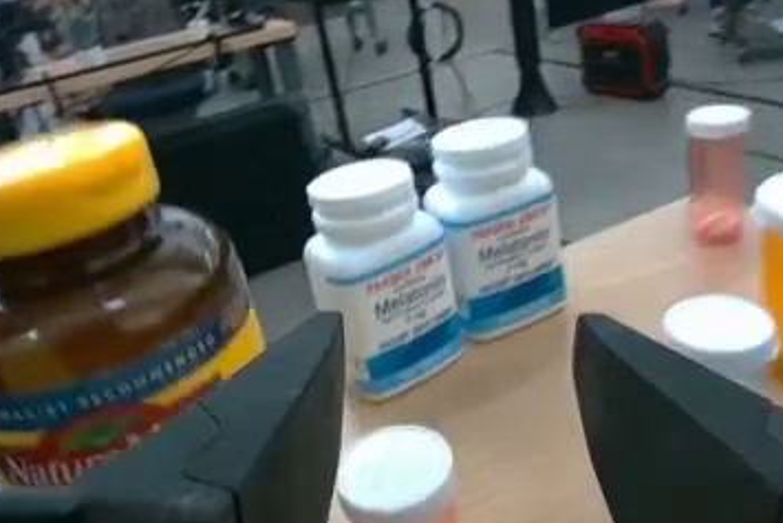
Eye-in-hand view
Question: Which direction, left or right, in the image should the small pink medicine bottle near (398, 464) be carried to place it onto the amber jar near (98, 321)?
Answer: left

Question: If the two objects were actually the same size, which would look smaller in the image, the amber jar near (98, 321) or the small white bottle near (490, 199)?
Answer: the small white bottle

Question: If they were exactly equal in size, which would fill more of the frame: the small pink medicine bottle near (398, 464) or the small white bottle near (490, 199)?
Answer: the small pink medicine bottle

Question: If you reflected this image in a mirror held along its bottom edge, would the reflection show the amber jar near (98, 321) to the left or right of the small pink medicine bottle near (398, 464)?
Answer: left

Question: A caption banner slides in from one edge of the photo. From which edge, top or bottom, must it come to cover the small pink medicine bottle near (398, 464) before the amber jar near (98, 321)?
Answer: bottom

